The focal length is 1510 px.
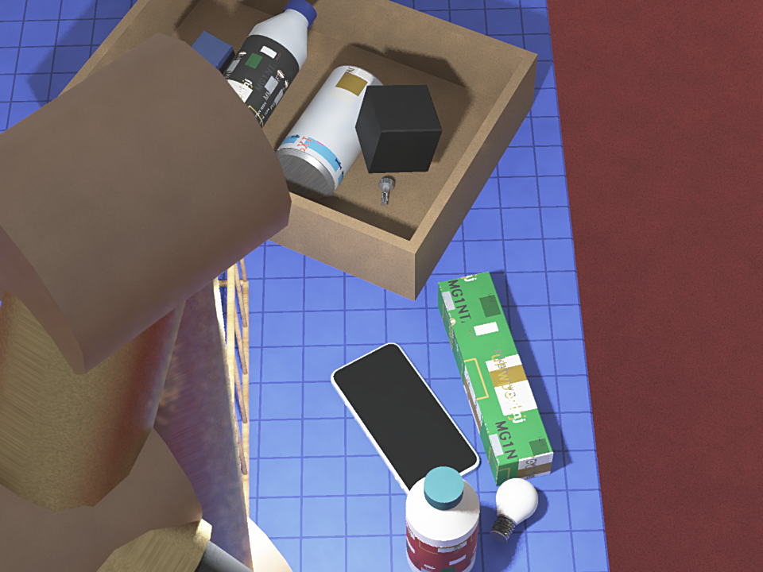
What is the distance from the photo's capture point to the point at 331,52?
1.539m

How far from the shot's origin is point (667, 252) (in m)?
2.403

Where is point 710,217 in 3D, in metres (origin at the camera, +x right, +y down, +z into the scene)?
(0.531, -0.111, 2.440)

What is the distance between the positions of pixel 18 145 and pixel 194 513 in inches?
8.27

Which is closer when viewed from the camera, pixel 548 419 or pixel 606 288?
pixel 548 419

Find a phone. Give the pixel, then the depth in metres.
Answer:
(402,416), 1.295 metres

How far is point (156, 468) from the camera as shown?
0.700 metres

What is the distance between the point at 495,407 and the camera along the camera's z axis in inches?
49.74

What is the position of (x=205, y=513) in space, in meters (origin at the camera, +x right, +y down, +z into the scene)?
(-0.100, 0.130, 0.861)

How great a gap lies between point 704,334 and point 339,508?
46.83 inches

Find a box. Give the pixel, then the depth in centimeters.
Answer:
(493, 379), 127.9 centimeters

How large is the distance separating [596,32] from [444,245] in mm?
1381

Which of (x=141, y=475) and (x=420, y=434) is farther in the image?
(x=420, y=434)

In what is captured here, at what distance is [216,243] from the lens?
0.630m

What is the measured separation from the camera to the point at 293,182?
142.1 centimetres

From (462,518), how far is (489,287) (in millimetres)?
258

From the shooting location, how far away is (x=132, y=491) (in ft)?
2.279

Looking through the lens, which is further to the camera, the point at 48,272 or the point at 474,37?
the point at 474,37

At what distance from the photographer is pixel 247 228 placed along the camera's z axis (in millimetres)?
638
